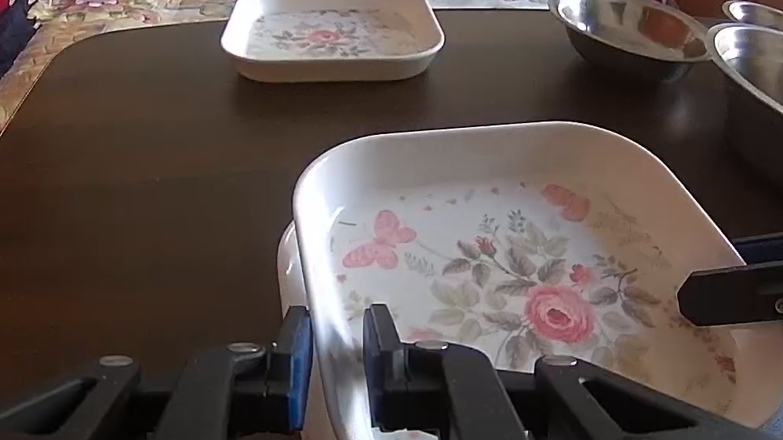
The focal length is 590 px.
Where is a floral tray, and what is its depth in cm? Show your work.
Location: (315, 31)
Opposite edges: (222, 35), (441, 31)
Span in pixels = √((441 − 222)² + (35 − 31)²) = 219 px
Actual span ≈ 15.3 cm
Depth = focal length × actual span / span in pixels = 590 × 15.3 / 219 = 41.2 cm
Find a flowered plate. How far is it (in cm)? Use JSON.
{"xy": [520, 244], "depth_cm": 20.9}
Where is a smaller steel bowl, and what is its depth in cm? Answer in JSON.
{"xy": [642, 56], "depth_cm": 33.4}
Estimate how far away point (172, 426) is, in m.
0.074
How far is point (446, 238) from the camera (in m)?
0.210
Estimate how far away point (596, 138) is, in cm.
22.8
